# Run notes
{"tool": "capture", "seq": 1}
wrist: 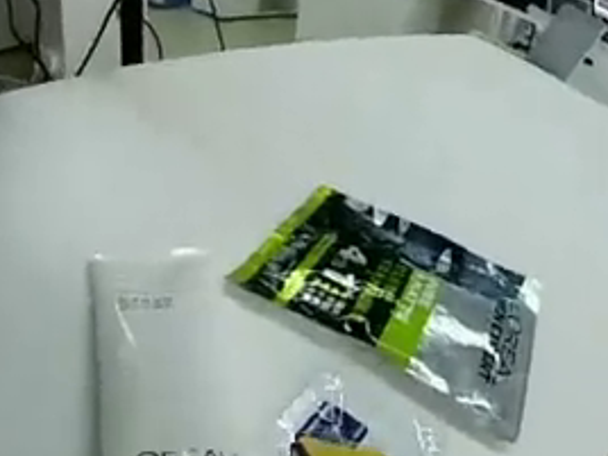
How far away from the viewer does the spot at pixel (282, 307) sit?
Somewhere near 22.5 centimeters.
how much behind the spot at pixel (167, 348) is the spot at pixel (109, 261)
It's 5.4 centimeters deeper.
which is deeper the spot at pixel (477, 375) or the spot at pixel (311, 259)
Probably the spot at pixel (311, 259).
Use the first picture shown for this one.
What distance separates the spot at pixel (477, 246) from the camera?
The camera is 30.4 centimeters from the spot at pixel (477, 246).
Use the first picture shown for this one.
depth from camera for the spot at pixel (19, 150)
About 28.7 centimeters from the camera.
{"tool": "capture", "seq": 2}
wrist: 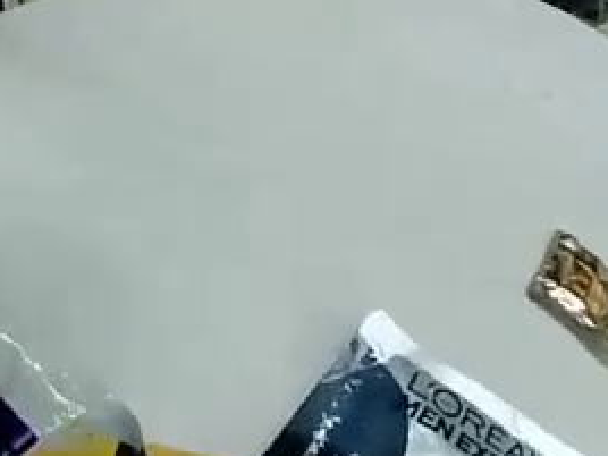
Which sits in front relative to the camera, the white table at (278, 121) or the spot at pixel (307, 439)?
The spot at pixel (307, 439) is nearer.
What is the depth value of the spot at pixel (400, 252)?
The spot at pixel (400, 252) sits about 21.2 centimeters away.
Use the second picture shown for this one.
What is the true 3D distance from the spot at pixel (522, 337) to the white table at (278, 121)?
17.5 centimeters or so.
